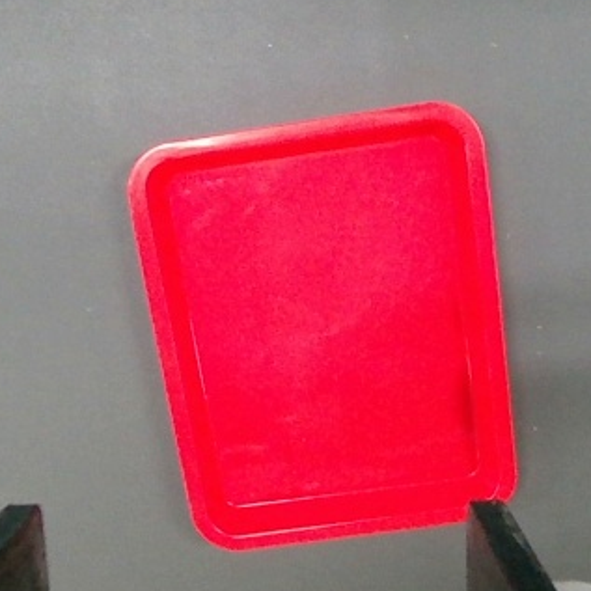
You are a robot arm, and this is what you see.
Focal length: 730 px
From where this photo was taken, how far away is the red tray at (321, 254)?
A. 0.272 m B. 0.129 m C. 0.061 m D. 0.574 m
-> D
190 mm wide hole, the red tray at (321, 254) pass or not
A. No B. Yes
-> A
